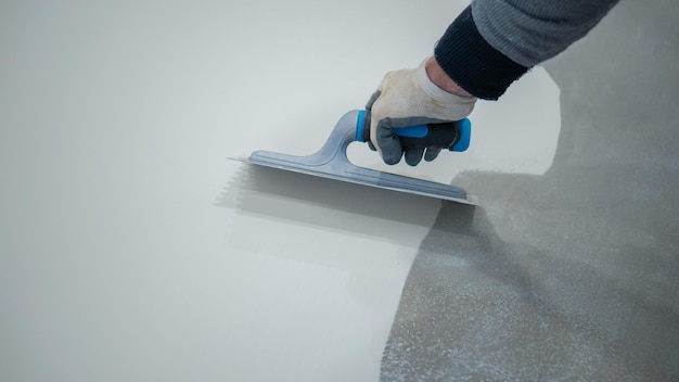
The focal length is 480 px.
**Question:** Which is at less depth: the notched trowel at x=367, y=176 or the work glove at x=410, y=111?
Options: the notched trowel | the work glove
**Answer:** the work glove

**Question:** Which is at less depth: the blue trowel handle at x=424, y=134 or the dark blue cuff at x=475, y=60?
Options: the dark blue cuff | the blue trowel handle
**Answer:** the dark blue cuff

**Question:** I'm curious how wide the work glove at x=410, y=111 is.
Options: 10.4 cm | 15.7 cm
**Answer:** 10.4 cm

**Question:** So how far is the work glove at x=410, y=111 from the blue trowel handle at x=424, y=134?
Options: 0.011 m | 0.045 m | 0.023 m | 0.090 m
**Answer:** 0.045 m

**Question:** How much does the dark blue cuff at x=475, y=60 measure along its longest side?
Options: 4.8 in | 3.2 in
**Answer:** 3.2 in

